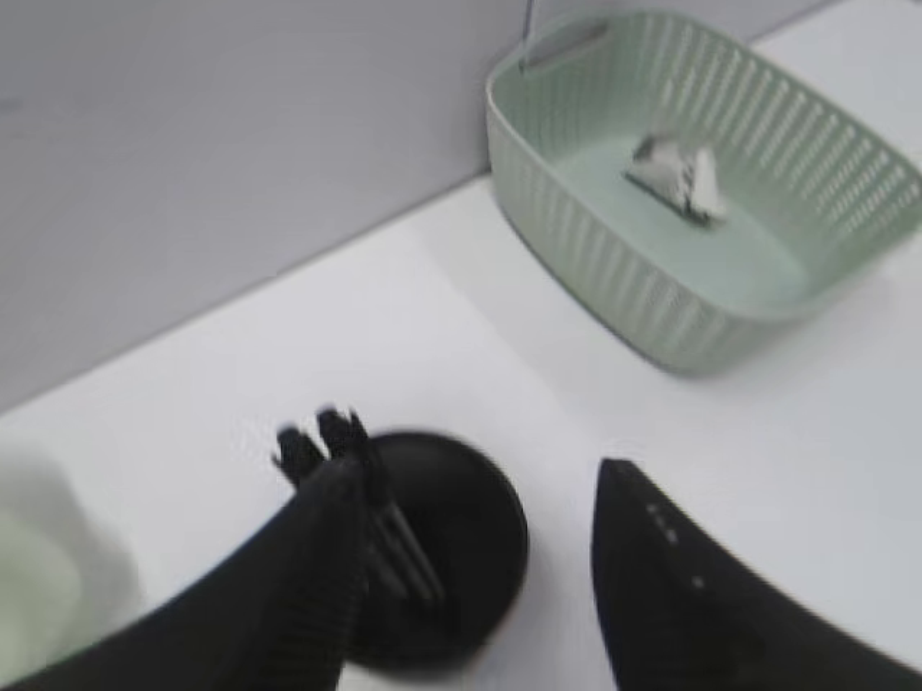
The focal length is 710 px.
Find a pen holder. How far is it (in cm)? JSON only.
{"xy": [434, 547], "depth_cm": 24.6}
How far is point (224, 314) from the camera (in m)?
0.397
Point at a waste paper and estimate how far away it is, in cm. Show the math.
Location: (677, 173)
Endpoints: (666, 205), (705, 148)
Span in pixels = √((705 - 666)² + (205 - 148)²) = 69 px
True span ≈ 4.0 cm
Depth = focal length · true span / span in pixels = 710 · 4.0 / 69 = 41.2 cm
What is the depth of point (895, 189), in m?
0.350
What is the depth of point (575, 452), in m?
0.355
